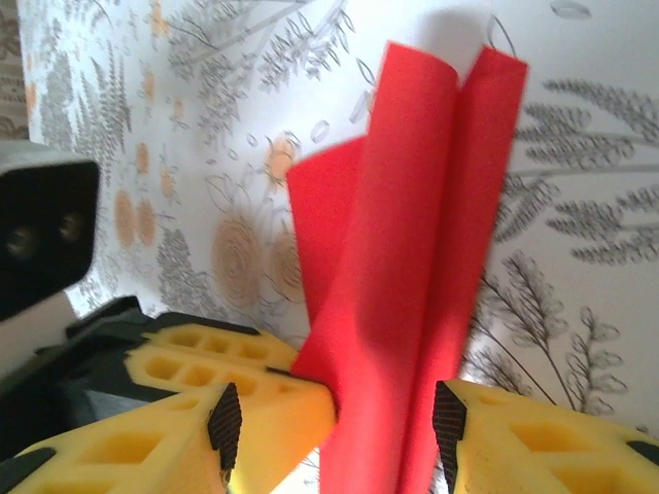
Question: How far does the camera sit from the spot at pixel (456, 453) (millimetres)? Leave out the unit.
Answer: 81

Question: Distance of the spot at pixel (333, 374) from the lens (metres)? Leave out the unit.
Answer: 0.123

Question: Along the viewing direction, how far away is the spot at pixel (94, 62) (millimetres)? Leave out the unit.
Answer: 297

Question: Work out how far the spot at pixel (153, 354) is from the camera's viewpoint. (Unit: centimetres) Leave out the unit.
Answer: 12.6

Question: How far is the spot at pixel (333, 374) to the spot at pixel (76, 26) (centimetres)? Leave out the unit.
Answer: 36.0

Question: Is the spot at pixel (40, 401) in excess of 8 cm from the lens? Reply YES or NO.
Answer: YES

